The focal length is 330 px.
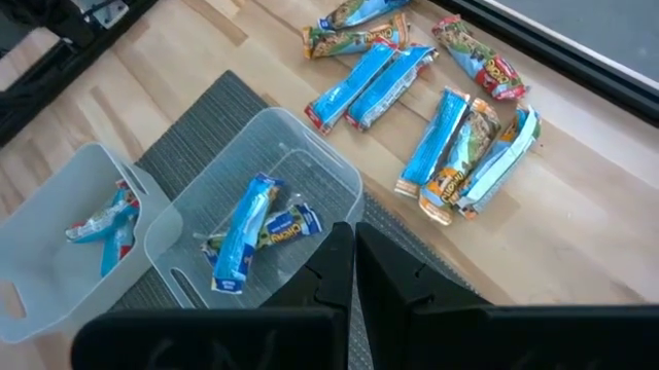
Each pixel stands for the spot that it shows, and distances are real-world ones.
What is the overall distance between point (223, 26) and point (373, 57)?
25.5 centimetres

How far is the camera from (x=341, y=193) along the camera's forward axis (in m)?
0.374

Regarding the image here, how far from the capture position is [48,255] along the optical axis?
17.13 inches

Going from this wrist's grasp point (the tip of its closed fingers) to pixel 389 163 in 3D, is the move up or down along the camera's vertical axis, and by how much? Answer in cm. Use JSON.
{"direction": "up", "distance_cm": 4.0}

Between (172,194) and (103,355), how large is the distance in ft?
1.427

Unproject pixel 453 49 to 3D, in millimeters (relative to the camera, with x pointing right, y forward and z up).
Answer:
(143, 378, 152)

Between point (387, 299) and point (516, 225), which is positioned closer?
point (387, 299)

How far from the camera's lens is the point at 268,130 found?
361 millimetres

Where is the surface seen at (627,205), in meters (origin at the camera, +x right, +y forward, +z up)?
(0.275, 0.304, -0.020)

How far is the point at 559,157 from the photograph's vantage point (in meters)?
0.330

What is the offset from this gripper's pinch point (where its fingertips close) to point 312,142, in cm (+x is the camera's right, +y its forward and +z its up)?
(-2.6, 23.6, 6.1)

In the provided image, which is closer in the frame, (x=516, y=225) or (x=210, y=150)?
(x=516, y=225)

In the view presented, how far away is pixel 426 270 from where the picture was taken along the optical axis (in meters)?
0.073

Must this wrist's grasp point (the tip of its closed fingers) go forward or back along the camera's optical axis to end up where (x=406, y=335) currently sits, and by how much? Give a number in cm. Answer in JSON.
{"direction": "back", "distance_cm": 4.7}

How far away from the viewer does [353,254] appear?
8.4 cm

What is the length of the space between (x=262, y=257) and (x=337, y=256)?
311 mm

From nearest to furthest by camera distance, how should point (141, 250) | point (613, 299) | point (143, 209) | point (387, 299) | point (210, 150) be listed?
1. point (387, 299)
2. point (613, 299)
3. point (143, 209)
4. point (141, 250)
5. point (210, 150)

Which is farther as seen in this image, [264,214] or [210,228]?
[210,228]

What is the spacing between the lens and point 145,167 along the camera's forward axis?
0.457 meters

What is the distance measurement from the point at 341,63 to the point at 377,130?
108 mm

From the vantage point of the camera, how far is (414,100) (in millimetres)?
388

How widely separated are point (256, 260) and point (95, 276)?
0.219m

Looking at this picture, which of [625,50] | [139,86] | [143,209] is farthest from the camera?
[625,50]

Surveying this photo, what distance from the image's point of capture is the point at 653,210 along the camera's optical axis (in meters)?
0.298

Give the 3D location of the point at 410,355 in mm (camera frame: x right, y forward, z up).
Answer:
(15, 61, -31)

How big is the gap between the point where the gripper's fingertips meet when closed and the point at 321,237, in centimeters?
25.9

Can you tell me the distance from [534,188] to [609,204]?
0.204 feet
